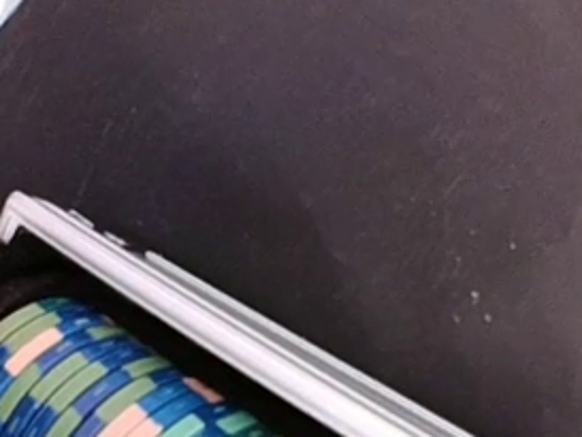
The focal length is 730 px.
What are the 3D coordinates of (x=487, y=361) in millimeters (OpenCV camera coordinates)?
(34, 25, 121)

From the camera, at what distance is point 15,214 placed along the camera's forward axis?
0.405ft

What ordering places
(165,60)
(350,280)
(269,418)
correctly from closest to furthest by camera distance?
(269,418) → (350,280) → (165,60)

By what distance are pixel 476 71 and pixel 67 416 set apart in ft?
0.302

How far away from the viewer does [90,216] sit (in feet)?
0.509

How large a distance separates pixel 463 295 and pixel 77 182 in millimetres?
87

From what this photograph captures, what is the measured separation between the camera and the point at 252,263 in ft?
0.458

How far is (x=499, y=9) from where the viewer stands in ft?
0.426

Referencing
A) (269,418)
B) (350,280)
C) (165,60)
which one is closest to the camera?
(269,418)

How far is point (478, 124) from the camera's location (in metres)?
0.128

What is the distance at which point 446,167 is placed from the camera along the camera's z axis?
0.129 metres

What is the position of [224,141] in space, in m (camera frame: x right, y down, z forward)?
(-0.013, -0.015, 0.146)

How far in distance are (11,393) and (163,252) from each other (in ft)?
0.160

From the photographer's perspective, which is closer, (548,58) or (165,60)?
(548,58)

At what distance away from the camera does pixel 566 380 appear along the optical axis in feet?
0.380

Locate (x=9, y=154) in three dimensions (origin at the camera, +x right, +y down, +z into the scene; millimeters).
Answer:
(-68, -16, 166)

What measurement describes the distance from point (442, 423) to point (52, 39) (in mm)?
125

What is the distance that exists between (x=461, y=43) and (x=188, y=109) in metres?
0.057

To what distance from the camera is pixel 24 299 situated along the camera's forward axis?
0.391 feet

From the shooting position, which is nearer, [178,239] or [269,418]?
[269,418]

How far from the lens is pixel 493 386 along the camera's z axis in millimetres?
120

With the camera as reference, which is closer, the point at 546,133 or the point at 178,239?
the point at 546,133

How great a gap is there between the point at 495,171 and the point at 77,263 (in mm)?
74
